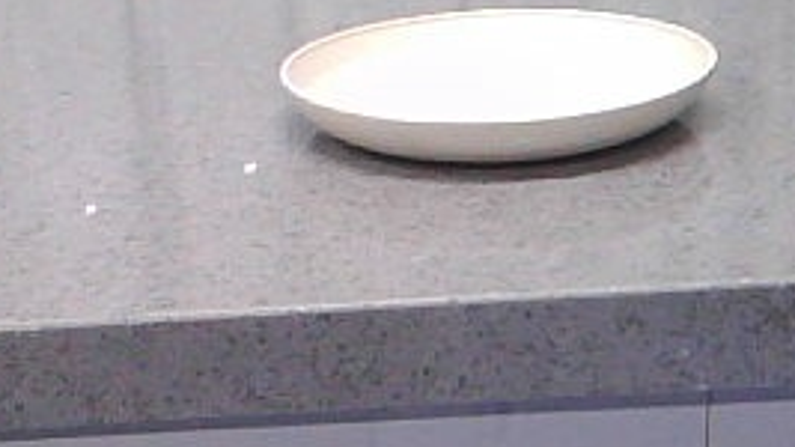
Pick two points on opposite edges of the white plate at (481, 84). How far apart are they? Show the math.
Physical span ≈ 18.8 cm
Opposite edges: (284, 84), (701, 84)
Span in pixels = 701 − 284 = 417 px
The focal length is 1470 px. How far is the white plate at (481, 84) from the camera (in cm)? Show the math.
Distance from the camera = focal length × physical span / span in pixels = 1470 × 18.8 / 417 = 66.3 cm
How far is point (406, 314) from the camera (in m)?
0.493
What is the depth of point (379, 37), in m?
0.745
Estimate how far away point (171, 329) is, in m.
0.494
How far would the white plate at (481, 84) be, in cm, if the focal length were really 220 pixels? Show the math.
Distance from the camera = focal length × physical span / span in pixels = 220 × 18.8 / 417 = 9.9 cm
